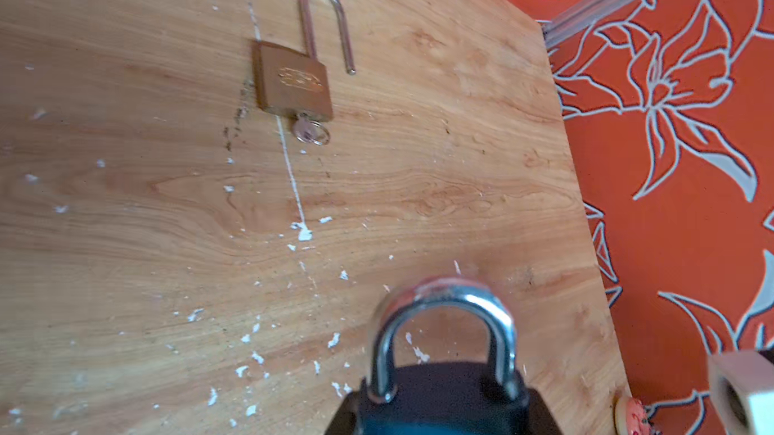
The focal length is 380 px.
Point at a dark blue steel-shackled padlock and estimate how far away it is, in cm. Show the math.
Location: (442, 416)
Opposite edges: (360, 390), (527, 409)
Size in pixels = sqrt((527 - 360)**2 + (409 - 390)**2) = 168 px
True size ~ 3.8 cm
Depth = focal length * true size / size in pixels = 380 * 3.8 / 168 = 8.6 cm
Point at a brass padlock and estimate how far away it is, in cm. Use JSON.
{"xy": [292, 77], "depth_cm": 28.8}
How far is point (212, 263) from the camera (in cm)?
23.3
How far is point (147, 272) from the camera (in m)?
0.21
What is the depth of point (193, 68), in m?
0.25
